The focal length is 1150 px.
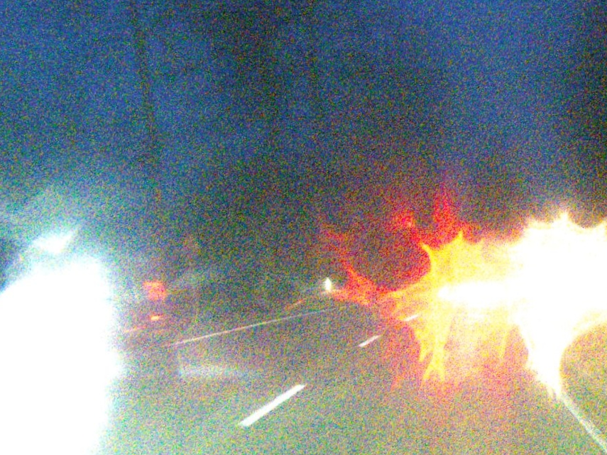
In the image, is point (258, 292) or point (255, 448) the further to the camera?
point (258, 292)

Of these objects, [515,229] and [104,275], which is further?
[515,229]

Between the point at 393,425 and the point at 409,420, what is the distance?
11.1 inches

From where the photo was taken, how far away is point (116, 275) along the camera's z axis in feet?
38.8

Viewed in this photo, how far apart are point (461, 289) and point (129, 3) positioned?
15032 mm

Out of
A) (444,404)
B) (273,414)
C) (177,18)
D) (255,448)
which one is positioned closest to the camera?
(255,448)

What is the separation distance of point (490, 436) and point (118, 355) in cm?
349

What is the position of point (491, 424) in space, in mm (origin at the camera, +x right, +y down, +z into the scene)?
(1846, 1856, 11150)

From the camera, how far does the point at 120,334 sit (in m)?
10.8

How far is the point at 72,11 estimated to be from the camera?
36.1 m

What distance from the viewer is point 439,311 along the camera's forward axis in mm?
27997

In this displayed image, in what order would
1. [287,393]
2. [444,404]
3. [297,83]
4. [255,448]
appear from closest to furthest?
[255,448] < [444,404] < [287,393] < [297,83]

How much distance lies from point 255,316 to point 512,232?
843 centimetres

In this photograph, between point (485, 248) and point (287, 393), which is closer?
point (287, 393)

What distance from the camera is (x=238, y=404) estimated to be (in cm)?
1248

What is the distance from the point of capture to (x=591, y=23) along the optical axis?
35318mm

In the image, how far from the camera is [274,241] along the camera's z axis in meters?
54.7

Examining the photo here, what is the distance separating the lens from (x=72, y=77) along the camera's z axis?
120ft

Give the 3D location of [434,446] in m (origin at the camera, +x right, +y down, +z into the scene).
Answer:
(1.08, 1.74, 9.43)

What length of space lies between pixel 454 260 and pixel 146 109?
13145 millimetres

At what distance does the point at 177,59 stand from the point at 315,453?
30.1 metres

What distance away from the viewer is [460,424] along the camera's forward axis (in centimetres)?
1091

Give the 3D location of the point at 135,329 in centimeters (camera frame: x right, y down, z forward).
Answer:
(-163, 95, 1151)
